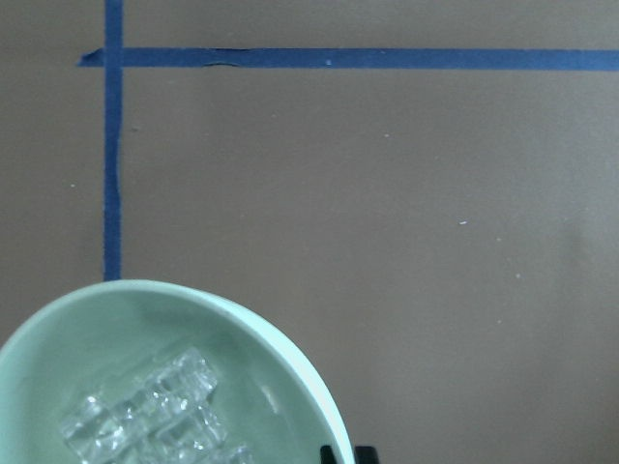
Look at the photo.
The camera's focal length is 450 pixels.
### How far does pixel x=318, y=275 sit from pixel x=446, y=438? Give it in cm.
The real-world distance between pixel x=446, y=438 and pixel x=318, y=275 is approximately 11.2 cm.

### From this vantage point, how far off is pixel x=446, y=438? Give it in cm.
In camera coordinates, pixel x=446, y=438 has a depth of 24.2 cm.

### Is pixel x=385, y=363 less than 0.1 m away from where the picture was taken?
No

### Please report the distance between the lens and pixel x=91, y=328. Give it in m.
The z-distance from the camera to pixel x=91, y=328 is 0.176 m.

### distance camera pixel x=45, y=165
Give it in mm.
Measured from the camera, pixel x=45, y=165 is 244 mm away.

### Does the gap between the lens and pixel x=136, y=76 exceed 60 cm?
No

